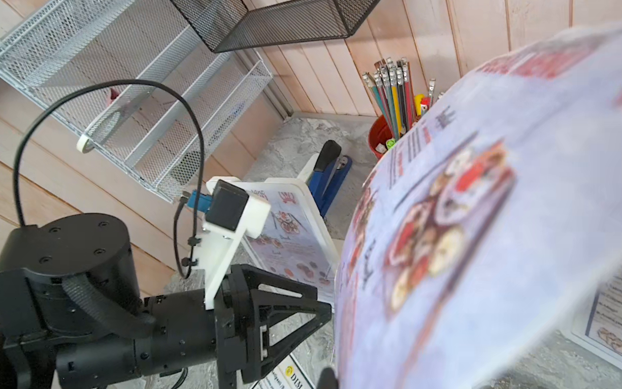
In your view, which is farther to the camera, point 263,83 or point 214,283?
point 263,83

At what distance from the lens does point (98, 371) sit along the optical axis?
25.3cm

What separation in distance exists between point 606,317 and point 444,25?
39.2cm

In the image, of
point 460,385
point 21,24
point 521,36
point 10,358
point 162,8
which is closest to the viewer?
point 460,385

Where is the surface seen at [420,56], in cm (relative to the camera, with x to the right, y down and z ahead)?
(18.2, -21.3, 54.3)

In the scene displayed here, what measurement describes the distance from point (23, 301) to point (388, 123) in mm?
409

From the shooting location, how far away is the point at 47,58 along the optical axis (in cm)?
53.5

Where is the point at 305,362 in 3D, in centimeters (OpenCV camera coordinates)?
(-0.5, 21.9, 48.0)

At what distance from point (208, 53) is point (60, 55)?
0.243 m

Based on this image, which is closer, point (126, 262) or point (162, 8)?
point (126, 262)

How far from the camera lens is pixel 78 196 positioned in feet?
2.226

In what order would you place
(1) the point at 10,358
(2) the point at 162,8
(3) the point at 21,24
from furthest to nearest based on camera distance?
1. (2) the point at 162,8
2. (3) the point at 21,24
3. (1) the point at 10,358

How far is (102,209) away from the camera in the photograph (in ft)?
2.321

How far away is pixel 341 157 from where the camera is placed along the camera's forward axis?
0.635 metres

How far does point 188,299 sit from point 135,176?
47.3 cm

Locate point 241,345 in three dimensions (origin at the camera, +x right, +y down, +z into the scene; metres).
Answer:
(-0.051, 0.106, 0.264)

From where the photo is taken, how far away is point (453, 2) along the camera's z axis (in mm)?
446

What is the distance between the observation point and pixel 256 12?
619 mm

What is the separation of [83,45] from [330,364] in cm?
55.3

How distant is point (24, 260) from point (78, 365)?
7.7 centimetres

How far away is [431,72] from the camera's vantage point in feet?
1.815

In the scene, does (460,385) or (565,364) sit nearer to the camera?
(460,385)

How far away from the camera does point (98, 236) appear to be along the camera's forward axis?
9.40 inches
